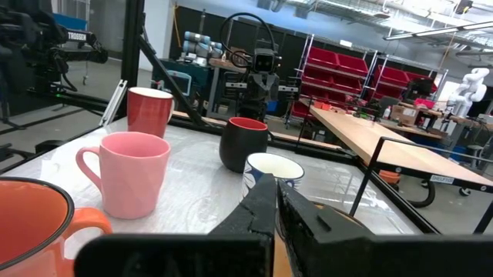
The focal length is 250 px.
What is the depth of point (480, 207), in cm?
301.1
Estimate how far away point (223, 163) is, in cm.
54.7
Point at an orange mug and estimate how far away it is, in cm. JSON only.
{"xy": [41, 219], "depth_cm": 20.9}
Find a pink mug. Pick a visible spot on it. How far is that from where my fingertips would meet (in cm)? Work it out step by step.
Where the fingertips would meet: at (271, 182), depth ≈ 10.9 cm
Pink mug: at (127, 169), depth ≈ 30.3 cm
Ahead = object depth − fingertip depth = 30.3 − 10.9 = 19.4 cm
Right of the fingertips ≈ -15.6 cm
Down from the fingertips ≈ 1.7 cm
Straight-line distance = √(ahead² + right² + down²) = √(19.4² + (-15.6)² + 1.7²) = 25.0 cm
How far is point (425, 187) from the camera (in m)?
3.202
